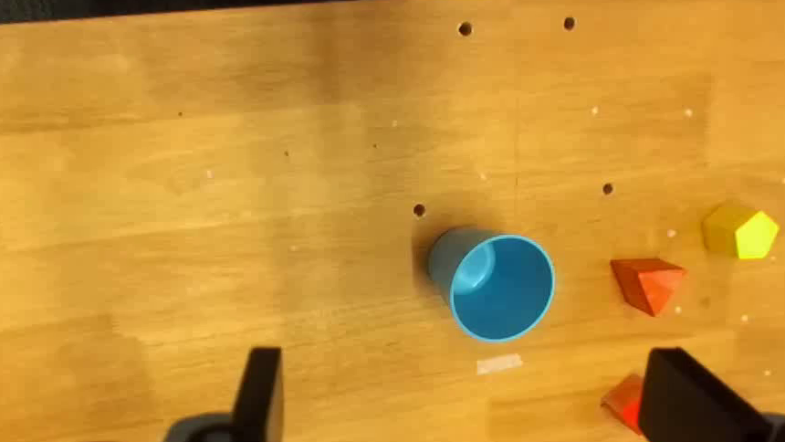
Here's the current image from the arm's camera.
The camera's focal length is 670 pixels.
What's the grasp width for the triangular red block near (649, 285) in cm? 6 cm.
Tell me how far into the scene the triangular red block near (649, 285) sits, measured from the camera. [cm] 53 cm.
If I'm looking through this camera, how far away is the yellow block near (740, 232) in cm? 53 cm.
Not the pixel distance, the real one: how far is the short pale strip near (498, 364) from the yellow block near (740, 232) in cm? 22 cm.
